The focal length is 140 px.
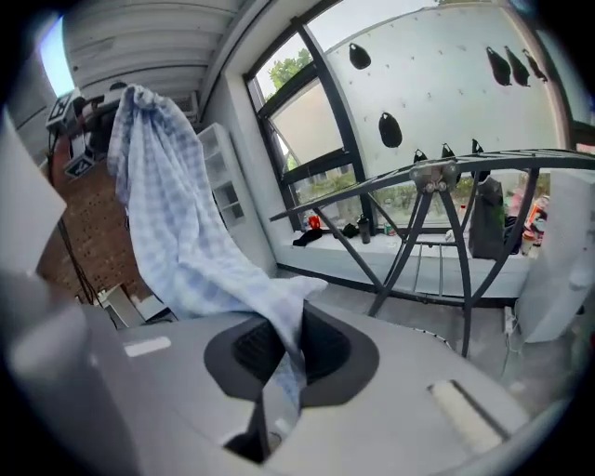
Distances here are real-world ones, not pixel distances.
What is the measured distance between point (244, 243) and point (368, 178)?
53.41 inches

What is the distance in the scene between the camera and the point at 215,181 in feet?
4.54

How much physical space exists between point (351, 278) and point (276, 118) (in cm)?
184.3

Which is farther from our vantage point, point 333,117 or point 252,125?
point 252,125

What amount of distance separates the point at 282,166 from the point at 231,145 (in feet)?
2.13

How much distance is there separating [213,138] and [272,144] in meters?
0.71

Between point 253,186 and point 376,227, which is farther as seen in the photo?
point 253,186

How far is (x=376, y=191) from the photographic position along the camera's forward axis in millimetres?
1018

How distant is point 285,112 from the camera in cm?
122.5

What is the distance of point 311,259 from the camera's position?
137.7 cm

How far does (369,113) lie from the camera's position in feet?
2.54

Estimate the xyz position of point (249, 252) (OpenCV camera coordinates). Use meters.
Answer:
(-0.555, 0.220, 1.537)

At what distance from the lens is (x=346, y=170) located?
1.13 metres

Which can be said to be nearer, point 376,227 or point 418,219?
point 418,219

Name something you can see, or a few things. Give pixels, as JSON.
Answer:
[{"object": "rack", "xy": [446, 178]}, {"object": "cloth", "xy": [187, 233]}]

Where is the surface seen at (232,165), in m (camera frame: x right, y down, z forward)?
(-0.712, -0.728, 1.362)

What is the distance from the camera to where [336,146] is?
1.09m

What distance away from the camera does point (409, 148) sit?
71.8 centimetres
